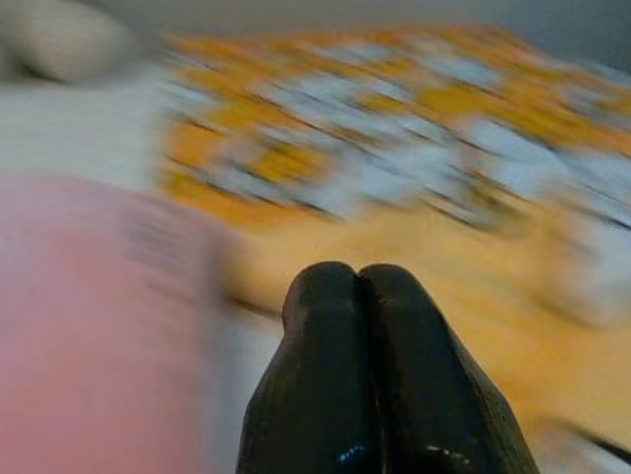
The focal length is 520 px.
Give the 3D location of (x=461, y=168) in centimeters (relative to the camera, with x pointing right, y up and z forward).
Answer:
(16.5, 7.7, 58.8)

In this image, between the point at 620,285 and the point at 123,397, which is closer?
the point at 123,397

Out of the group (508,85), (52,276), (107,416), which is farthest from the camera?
(508,85)

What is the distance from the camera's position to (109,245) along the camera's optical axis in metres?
0.256

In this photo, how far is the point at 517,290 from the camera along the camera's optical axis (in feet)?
1.130

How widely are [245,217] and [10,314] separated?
30.8 cm

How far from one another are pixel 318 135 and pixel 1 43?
65.1cm

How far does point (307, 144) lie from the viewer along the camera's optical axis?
0.659 m

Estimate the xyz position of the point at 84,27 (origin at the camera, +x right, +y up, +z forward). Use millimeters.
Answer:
(-410, 371, 913)

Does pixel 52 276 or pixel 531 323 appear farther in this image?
pixel 531 323

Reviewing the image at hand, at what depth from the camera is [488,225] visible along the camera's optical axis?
0.429m

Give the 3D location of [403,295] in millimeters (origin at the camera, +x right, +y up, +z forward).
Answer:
(14, -9, 83)

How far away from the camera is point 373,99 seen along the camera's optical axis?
2.663 ft

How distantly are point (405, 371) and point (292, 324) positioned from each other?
0.021 meters

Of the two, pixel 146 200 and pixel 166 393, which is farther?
pixel 146 200

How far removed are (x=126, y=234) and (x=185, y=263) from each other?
0.035 m

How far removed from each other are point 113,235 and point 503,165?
45.9 centimetres

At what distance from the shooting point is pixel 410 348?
6.9 cm

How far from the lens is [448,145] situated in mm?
647

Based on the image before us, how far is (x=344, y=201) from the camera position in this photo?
52.2cm

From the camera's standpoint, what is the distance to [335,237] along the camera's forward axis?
424mm

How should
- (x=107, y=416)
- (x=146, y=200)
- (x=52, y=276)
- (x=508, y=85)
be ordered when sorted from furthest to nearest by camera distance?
(x=508, y=85)
(x=146, y=200)
(x=52, y=276)
(x=107, y=416)

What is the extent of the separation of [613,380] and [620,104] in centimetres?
67.3
